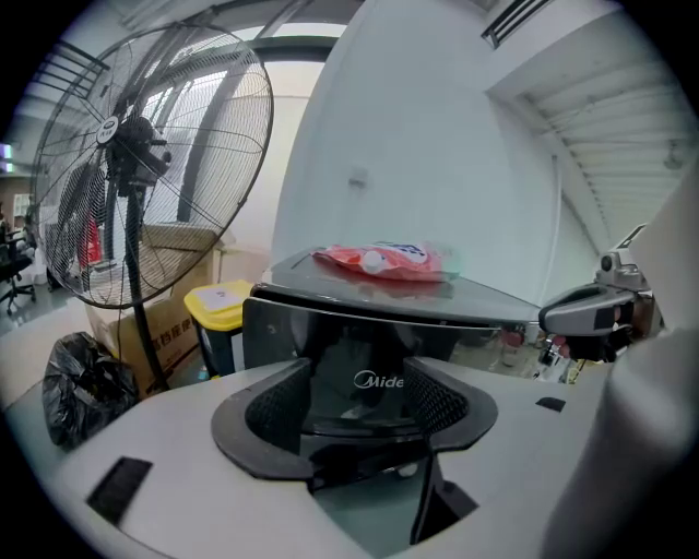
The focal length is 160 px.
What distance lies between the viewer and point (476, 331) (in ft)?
0.322

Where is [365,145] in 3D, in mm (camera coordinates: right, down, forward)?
(61, -713, 740)

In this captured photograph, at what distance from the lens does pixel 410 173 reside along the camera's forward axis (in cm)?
80.0

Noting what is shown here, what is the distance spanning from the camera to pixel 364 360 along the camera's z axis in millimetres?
93

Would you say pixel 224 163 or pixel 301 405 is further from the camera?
pixel 224 163

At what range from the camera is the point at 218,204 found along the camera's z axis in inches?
40.17

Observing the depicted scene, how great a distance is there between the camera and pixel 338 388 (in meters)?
0.094

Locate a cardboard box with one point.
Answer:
(156,336)

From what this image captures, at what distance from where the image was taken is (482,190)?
0.861m

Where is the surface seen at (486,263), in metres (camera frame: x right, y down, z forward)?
(0.939, -0.111, 0.987)

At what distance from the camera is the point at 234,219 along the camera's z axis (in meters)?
1.074

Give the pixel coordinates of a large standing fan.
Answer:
(141, 163)

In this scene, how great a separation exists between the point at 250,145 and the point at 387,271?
1.496 meters

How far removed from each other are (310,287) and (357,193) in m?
0.834

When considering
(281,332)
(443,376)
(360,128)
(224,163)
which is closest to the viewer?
(443,376)

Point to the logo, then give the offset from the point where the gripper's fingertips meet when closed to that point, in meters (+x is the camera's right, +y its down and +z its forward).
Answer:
(380, 381), offset (0.009, 0.012, -0.015)

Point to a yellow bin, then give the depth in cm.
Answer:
[217, 301], 57.2 cm

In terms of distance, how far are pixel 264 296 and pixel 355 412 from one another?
0.324ft

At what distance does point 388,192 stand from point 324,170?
35.1 cm

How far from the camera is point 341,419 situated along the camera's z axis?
97 millimetres

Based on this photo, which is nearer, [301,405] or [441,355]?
[301,405]
